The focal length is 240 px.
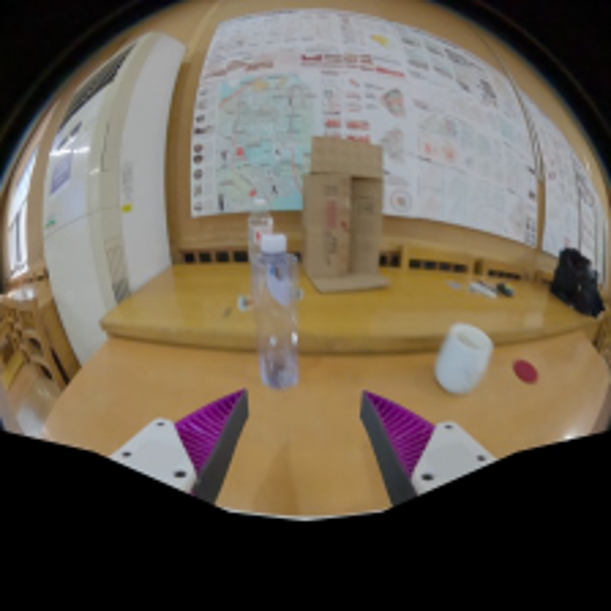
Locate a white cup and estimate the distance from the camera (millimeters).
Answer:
(465, 358), 305 millimeters

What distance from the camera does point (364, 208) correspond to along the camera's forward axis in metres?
0.638

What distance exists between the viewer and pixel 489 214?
2.428ft

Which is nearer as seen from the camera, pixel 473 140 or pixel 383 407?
pixel 383 407

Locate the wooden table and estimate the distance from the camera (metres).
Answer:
(328, 410), 0.325 metres

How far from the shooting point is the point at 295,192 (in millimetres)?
765

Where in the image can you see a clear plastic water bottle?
(276, 309)

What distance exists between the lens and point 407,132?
638mm

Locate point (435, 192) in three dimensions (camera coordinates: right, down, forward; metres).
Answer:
(0.488, -0.425, 0.731)

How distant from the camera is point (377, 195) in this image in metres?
0.616

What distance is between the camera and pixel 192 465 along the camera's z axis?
6.8 centimetres

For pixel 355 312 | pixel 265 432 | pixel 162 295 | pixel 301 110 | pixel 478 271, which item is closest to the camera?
pixel 265 432

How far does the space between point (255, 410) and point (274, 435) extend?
53 millimetres

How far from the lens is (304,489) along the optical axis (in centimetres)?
21.1

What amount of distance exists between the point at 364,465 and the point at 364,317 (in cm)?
30.2

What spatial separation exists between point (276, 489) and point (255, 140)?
36.78 inches

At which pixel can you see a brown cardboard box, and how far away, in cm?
(345, 216), 60.2 cm

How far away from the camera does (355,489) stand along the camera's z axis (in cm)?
20.8

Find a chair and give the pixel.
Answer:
(25,342)

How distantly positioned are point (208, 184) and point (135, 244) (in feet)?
1.144

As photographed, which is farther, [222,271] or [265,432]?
[222,271]

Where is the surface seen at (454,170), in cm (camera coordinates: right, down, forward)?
(58.1, -52.6, 68.2)
